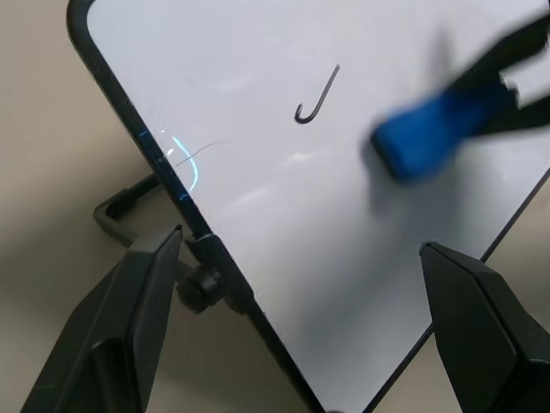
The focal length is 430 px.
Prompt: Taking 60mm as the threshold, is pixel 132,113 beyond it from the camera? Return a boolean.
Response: true

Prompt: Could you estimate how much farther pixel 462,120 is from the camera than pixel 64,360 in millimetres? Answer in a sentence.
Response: With pixel 64,360 set to zero depth, pixel 462,120 sits at 133mm.

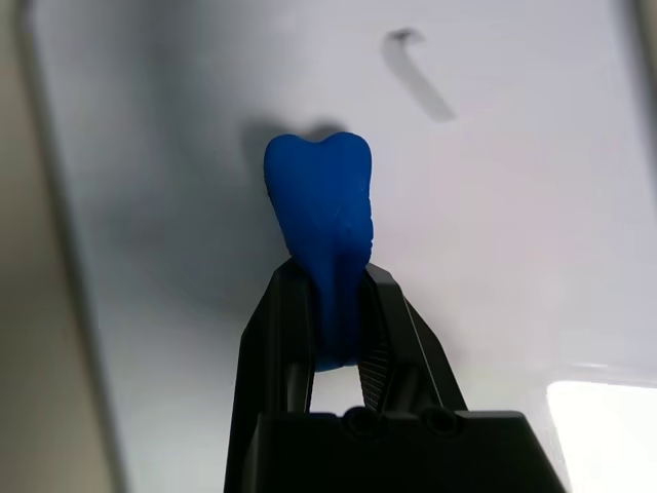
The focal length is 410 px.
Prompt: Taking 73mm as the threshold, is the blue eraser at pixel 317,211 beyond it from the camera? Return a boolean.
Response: true

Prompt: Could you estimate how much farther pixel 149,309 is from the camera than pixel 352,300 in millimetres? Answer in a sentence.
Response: With pixel 352,300 set to zero depth, pixel 149,309 sits at 42mm.

